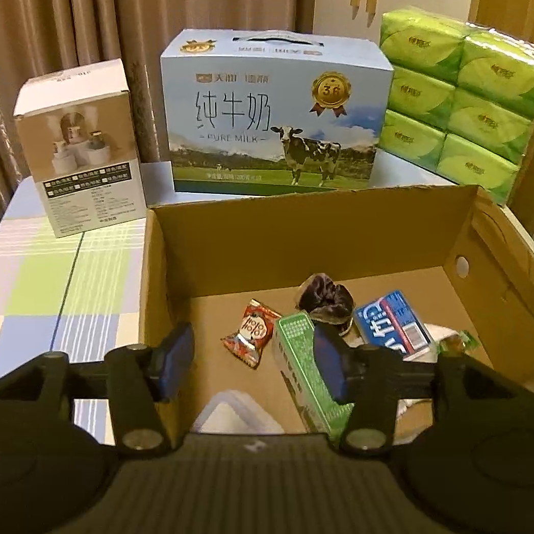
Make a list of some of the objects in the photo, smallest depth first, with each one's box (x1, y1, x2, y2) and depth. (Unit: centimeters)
- green box: [274, 313, 353, 442], 25.3 cm
- blue milk box: [354, 290, 432, 359], 32.5 cm
- red snack packet: [221, 299, 281, 368], 36.1 cm
- dark brown scrunchie: [296, 273, 354, 335], 36.4 cm
- white brown product box: [14, 59, 146, 237], 36.7 cm
- blue milk box: [161, 30, 393, 194], 43.6 cm
- green tissue pack: [380, 8, 469, 84], 45.2 cm
- green tissue pack: [447, 88, 533, 163], 45.5 cm
- green tissue pack: [388, 66, 455, 129], 51.2 cm
- green tissue pack: [436, 134, 519, 204], 52.8 cm
- green tissue pack: [378, 110, 446, 171], 58.0 cm

